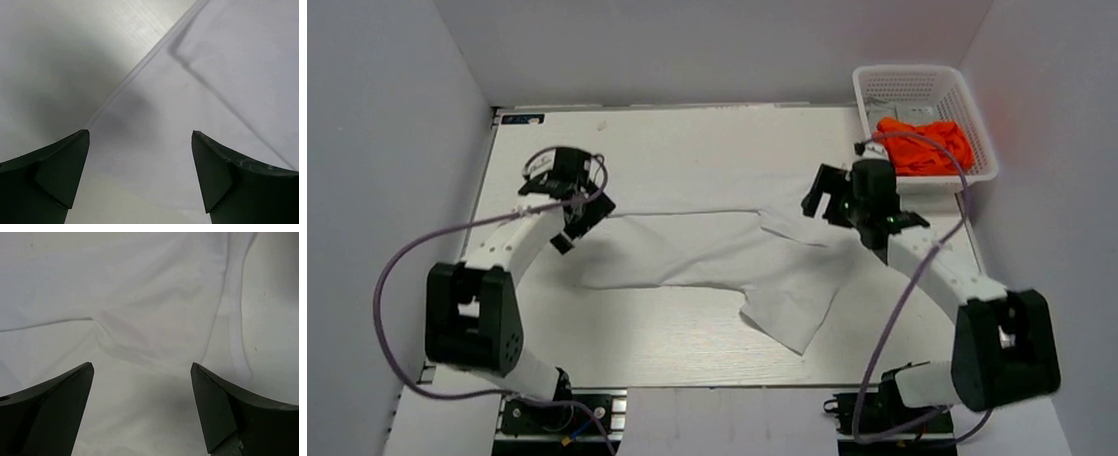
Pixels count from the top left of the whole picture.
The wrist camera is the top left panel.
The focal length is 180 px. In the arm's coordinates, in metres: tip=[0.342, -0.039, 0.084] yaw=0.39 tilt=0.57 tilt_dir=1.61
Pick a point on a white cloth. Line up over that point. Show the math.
White cloth: at (196, 121)
Spot straight below the gripper: (128, 106)
Error right in the picture: about 0.088 m
Error up in the picture: about -0.025 m
Picture right, in the arm's axes = (cos(yaw), sin(yaw)) = (cos(0.39), sin(0.39)) = (0.925, 0.380)
Picture up, in the arm's axes = (-sin(yaw), cos(yaw)) = (-0.380, 0.925)
Move = error right * picture right + error up * picture up = 0.088 * (0.925, 0.380) + (-0.025) * (-0.380, 0.925) = (0.091, 0.010) m
Target = tip + move = (0.342, -0.039) + (0.091, 0.010) = (0.433, -0.029) m
Distance to move = sqrt(0.091^2 + 0.010^2) = 0.092 m
Lined up before moving (within 0.02 m)? 0.092 >= 0.02, so no
